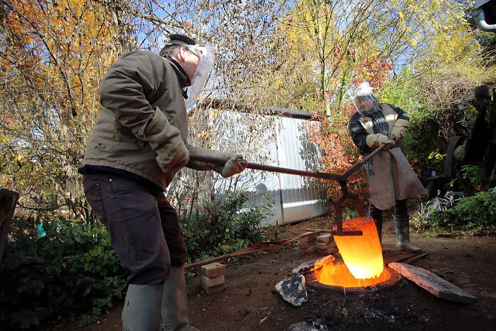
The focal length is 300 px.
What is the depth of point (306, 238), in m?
4.215
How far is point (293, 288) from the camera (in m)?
2.537
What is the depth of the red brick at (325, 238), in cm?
402.3
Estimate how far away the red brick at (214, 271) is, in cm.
301.2
